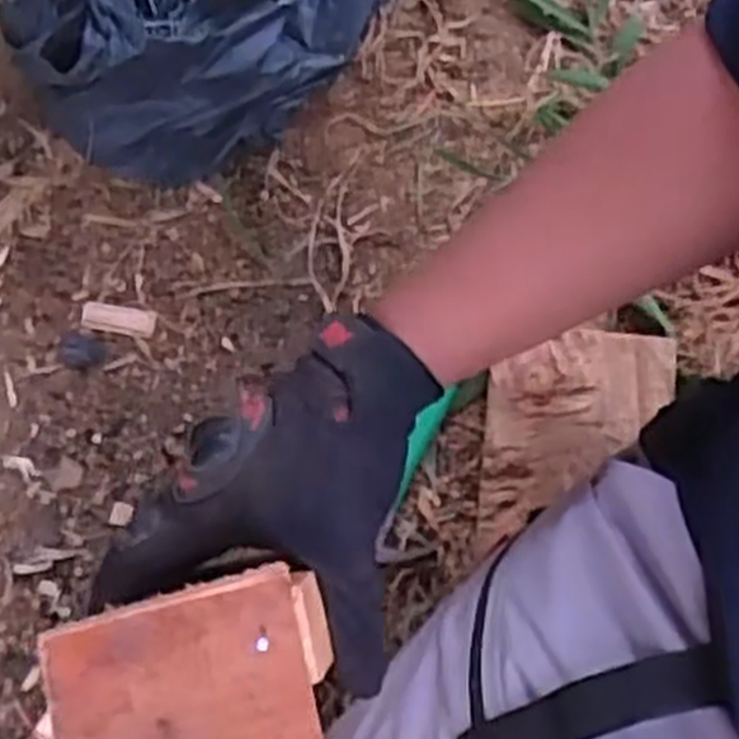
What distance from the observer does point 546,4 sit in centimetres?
70.4

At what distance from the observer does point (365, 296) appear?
71.7 cm

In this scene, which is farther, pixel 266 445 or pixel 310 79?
pixel 310 79

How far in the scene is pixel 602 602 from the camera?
1.523 ft

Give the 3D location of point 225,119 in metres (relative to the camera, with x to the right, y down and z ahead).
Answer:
(-0.099, -0.171, 0.687)

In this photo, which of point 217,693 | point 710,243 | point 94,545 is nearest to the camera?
point 217,693

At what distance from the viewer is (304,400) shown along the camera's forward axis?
0.47 metres

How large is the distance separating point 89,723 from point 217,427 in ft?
0.44

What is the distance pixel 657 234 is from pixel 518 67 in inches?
12.34

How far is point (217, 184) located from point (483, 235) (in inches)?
13.23

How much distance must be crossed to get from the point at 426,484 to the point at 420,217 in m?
0.18

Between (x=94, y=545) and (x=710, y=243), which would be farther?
(x=94, y=545)

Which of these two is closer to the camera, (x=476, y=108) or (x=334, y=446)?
(x=334, y=446)

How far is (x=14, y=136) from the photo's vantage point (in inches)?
29.83

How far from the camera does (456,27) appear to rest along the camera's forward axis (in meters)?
0.71

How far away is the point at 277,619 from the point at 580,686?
0.433ft

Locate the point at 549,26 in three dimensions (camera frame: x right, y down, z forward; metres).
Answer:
(0.130, -0.247, 0.707)

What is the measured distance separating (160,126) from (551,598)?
40.9cm

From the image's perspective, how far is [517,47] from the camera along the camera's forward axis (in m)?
0.71

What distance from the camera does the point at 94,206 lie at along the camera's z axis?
72.9cm

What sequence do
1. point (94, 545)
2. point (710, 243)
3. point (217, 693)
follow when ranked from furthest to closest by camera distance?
point (94, 545) → point (710, 243) → point (217, 693)

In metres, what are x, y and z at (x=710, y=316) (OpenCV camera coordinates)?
(0.218, -0.034, 0.649)

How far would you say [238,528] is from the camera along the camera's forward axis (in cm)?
45.5
